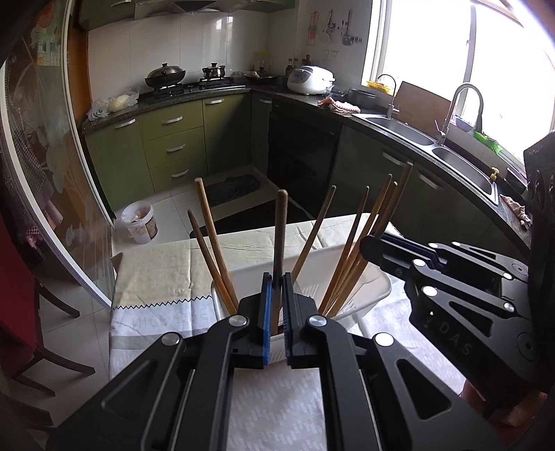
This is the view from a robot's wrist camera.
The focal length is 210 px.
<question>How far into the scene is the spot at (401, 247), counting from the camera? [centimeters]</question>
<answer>The spot at (401, 247) lies at roughly 11.9 cm from the camera.</answer>
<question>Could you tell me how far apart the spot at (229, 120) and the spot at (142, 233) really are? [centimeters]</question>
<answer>The Euclidean distance from the spot at (229, 120) to the spot at (142, 233) measures 103.9 cm.</answer>
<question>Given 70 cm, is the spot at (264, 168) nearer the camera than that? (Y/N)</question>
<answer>N</answer>
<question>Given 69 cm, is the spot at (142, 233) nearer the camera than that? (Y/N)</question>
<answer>N</answer>
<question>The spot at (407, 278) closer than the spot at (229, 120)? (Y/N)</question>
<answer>Y</answer>
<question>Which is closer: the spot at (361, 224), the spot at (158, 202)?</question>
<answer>Of the spot at (158, 202) and the spot at (361, 224), the one nearer the lens is the spot at (361, 224).</answer>
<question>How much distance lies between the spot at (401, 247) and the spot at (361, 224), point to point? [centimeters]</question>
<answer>Measured in 3D, the distance from the spot at (401, 247) to the spot at (361, 224) is 35.1 cm.</answer>
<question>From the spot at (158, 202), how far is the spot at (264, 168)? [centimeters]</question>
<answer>The segment joining the spot at (158, 202) and the spot at (264, 168) has a length of 92.5 cm.</answer>
